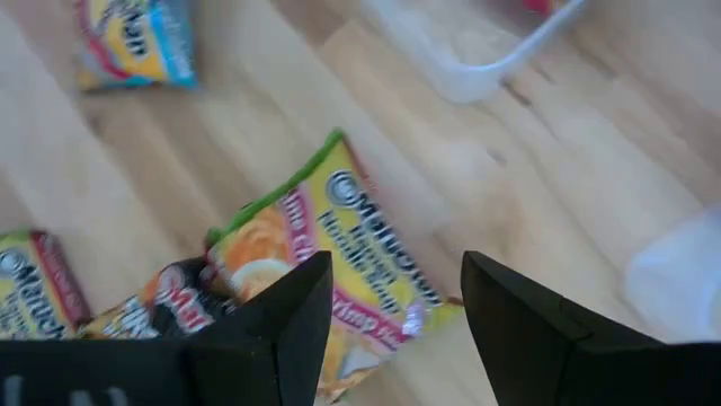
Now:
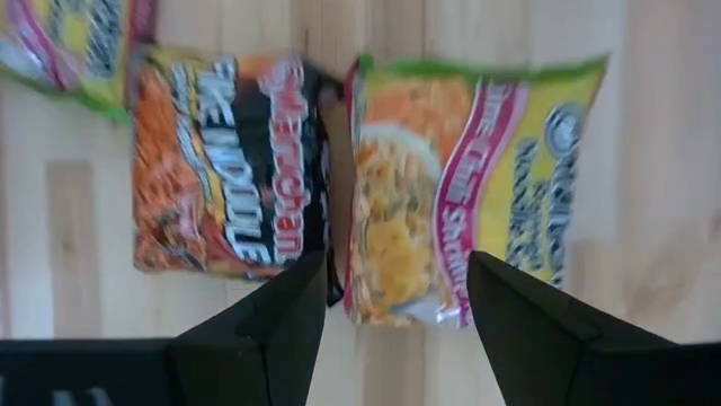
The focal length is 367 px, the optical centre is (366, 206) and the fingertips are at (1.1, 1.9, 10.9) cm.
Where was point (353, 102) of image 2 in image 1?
[217, 267]
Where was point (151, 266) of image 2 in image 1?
out of view
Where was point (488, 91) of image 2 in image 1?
[283, 202]
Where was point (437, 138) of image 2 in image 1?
[276, 251]
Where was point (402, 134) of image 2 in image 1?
[256, 265]
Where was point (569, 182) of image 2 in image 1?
[374, 213]
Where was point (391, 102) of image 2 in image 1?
[237, 250]
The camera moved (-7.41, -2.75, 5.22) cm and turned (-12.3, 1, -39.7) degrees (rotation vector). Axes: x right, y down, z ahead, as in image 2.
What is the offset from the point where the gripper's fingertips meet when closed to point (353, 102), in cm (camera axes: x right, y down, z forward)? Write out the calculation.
Match in image 1: (217, 267)
Lens distortion: small
Without the rotation = (217, 267) rotated by (12.3, -1, 39.7) degrees = (229, 80)
Disparity in x = 229 - 353 = -124 px
Pixels from centre = 229 - 366 = -137 px
Depth = (focal length × move right - pixels from centre × move ahead) / disparity = (367 × (-7.41) - (-137) × 5.22) / (-124) = (-2719.47 - (-715.14)) / (-124) = -2004.33 / (-124) = 16.2 cm
Right of the camera = (x - centre x) × depth / focal length = (353 - 366) × 16.2 / 367 = -0.6 cm
Down from the camera = (y - centre y) × depth / focal length = (102 - 206) × 16.2 / 367 = -4.6 cm
From the fingertips = (right, down, depth) - fingertips = (-0.6, -4.6, 16.2) - (1.1, 1.9, 10.9) = (-1.7, -6.5, 5.3) cm
If I closed now, would that point be between the fingertips? no
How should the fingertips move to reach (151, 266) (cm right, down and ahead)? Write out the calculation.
Match in image 1: out of view, so can't triangulate
Depth by eye ≈ 18.8 cm
Right of the camera ≈ -11.2 cm
Down from the camera ≈ 3.1 cm
From the fingertips = (right, down, depth) - fingertips = (-11.2, 3.1, 18.8) - (1.1, 1.9, 10.9) = (-12.3, 1.2, 7.9) cm
If I closed now, would that point be between the fingertips? no
